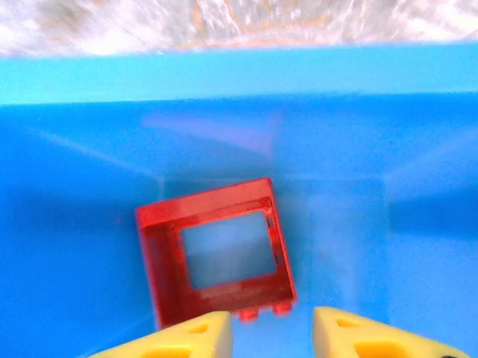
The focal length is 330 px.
To extend this photo's scene beyond the hollow red frame lego at pixel (178, 302), continuing away from the gripper, should I add canvas on the left or right edge? -> Left.
If someone crossed the hollow red frame lego at pixel (178, 302) over to the gripper's opposite side, would it move right or left as seen by the camera? -> Right.
